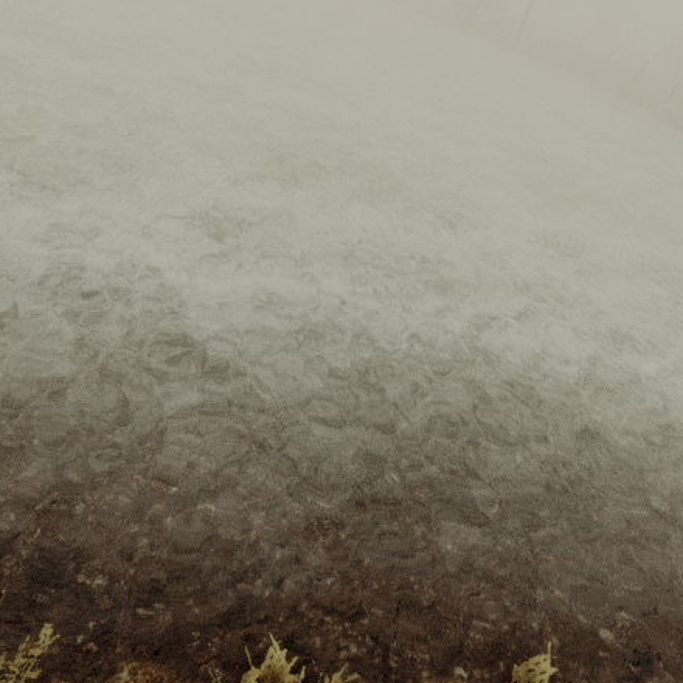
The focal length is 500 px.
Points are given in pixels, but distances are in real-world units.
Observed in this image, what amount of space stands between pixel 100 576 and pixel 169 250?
11.1ft

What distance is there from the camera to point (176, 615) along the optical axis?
2731 millimetres

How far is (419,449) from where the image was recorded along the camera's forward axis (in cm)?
391

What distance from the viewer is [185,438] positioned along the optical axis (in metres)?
3.59

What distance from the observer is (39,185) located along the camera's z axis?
581 cm

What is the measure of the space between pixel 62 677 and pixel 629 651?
10.2 ft

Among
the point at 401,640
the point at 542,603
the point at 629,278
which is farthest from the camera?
the point at 629,278

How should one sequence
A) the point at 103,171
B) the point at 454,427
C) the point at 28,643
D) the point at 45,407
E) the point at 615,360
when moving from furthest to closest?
the point at 103,171 > the point at 615,360 > the point at 454,427 > the point at 45,407 > the point at 28,643

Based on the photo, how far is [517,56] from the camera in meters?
25.3

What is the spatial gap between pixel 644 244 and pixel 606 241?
40.3 inches

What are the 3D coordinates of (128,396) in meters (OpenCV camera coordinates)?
(-1.52, 0.39, 3.79)

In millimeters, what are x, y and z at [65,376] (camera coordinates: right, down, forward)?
(-1965, 242, 3811)

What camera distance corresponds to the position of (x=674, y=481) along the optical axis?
165 inches

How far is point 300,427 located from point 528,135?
1258 cm

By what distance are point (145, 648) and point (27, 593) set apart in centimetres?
66

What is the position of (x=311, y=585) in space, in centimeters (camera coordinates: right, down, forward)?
(-16, 141, 296)

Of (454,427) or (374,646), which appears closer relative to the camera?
(374,646)

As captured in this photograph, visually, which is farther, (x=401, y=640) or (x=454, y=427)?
(x=454, y=427)

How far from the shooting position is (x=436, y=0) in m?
32.9

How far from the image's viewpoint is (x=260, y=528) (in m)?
3.17

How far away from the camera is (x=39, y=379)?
3747mm

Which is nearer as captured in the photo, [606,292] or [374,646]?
[374,646]
